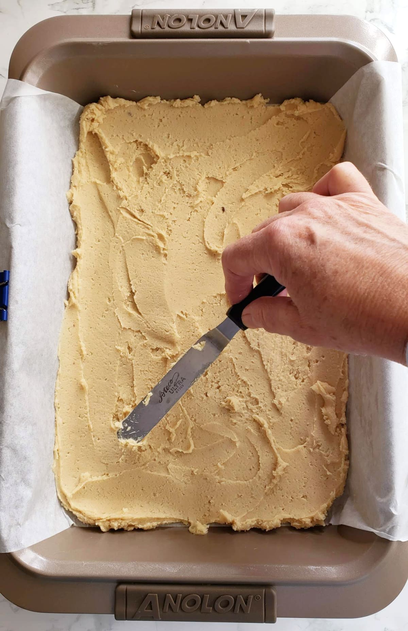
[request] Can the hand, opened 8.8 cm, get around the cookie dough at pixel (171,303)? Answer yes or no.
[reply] no
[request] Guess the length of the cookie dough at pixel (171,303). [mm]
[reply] 337 mm or so.
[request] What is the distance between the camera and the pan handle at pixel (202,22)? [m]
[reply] Its depth is about 0.47 m.
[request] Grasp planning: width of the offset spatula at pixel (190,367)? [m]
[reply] Approximately 0.02 m.
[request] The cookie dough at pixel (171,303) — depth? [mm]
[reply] Roughly 517 mm.
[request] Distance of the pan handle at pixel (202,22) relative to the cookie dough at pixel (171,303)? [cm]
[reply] It comes to 21 cm.
